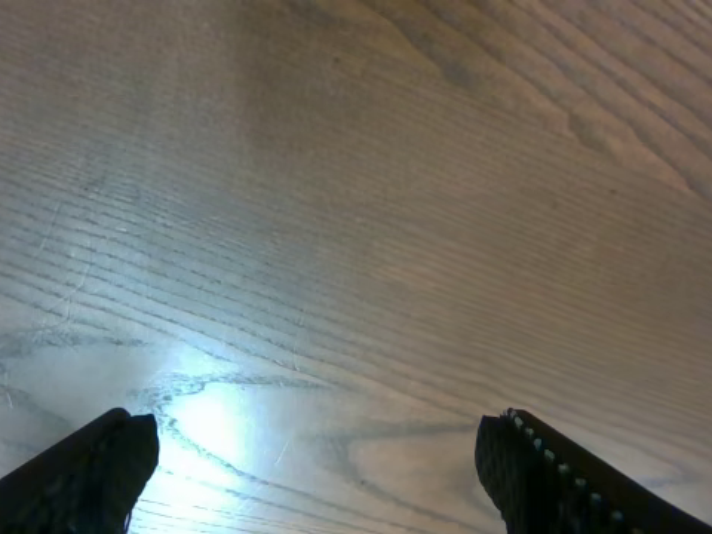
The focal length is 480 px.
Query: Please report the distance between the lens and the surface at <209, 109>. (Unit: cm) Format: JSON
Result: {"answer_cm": 22.6}
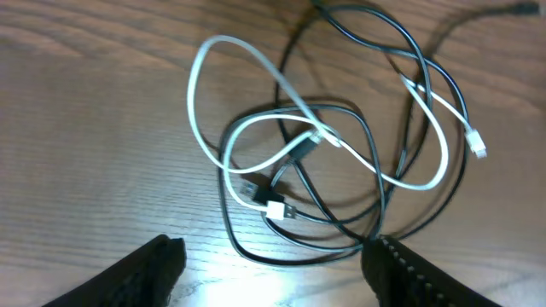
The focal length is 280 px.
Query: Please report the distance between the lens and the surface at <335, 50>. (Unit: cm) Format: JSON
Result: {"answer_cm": 24.3}
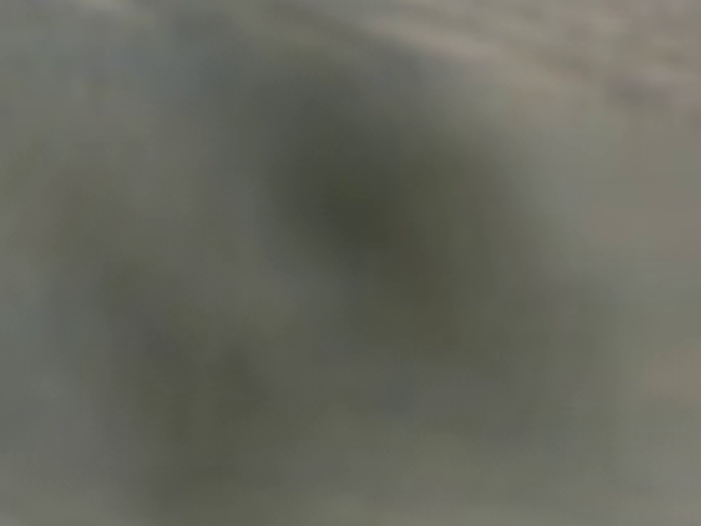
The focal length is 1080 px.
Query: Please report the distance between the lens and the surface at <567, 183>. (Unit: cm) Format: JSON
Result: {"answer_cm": 38.0}
